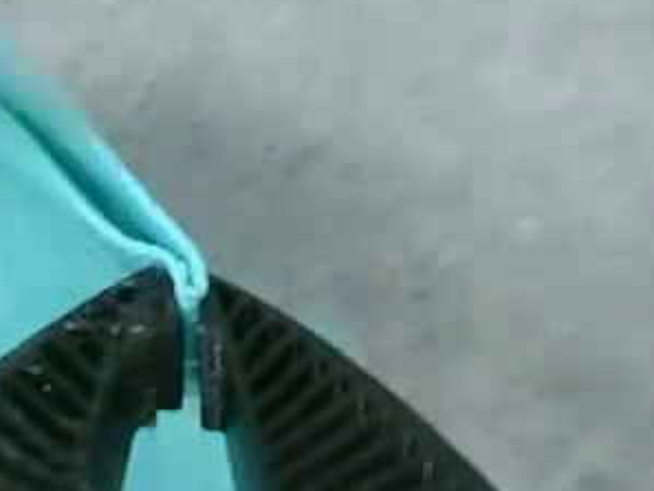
(1) i need the depth for the spot at column 582, row 42
Reply in plain English.
Solution: In camera coordinates, the spot at column 582, row 42 has a depth of 313 mm.
(2) What's the distance to the spot at column 619, row 27 from the camera position? Reply in plain English.
Solution: The depth of the spot at column 619, row 27 is 316 mm.
(3) how far away is the spot at column 556, row 106 from the camera in this shot
Reply in plain English.
Solution: From the lens, the spot at column 556, row 106 is about 311 mm away.
(4) In three-dimensional space, how far apart are the spot at column 518, row 278 and the spot at column 619, row 27? Reply in plain English.
Solution: The Euclidean distance from the spot at column 518, row 278 to the spot at column 619, row 27 measures 85 mm.
(5) Distance of the spot at column 556, row 106 relative to the spot at column 582, row 42? Reply in plain English.
Solution: In the real scene, the spot at column 582, row 42 and the spot at column 556, row 106 are separated by 22 mm, point to point.
